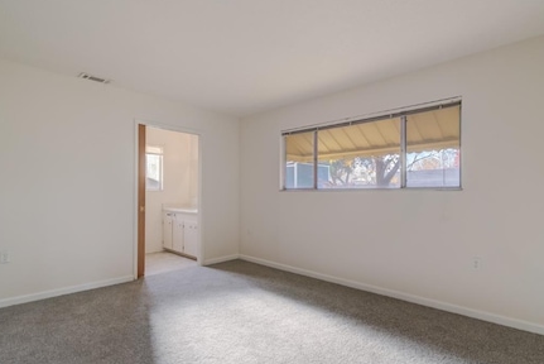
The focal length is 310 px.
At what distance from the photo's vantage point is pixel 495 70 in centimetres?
267

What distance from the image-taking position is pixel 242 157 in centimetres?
547

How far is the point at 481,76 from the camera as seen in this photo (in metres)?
2.76

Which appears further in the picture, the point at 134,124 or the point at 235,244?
the point at 235,244

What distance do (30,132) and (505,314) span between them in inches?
197

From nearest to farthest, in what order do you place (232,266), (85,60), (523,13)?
(523,13)
(85,60)
(232,266)

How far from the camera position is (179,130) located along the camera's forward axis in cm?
477

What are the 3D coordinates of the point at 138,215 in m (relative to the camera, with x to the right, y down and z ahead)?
(-1.76, 0.44, 4.34)

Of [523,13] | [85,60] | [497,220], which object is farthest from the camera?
[85,60]

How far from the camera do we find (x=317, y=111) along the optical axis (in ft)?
14.1

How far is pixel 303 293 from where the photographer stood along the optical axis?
11.7 ft

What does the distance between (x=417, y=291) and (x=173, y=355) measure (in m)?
2.43

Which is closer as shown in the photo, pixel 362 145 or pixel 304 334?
pixel 304 334

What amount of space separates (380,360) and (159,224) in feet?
17.0

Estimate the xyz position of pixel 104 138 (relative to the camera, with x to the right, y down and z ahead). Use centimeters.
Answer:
(-205, -54, 404)

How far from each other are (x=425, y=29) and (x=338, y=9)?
2.58 ft

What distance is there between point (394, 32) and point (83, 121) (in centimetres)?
355

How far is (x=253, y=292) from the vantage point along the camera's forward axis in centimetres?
366

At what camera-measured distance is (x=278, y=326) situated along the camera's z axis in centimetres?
273

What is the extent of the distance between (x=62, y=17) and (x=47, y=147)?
1675 millimetres

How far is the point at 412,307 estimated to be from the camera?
10.1 feet

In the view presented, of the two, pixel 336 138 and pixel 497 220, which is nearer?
pixel 497 220

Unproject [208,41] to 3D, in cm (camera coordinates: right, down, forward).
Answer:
(-53, -123, 277)
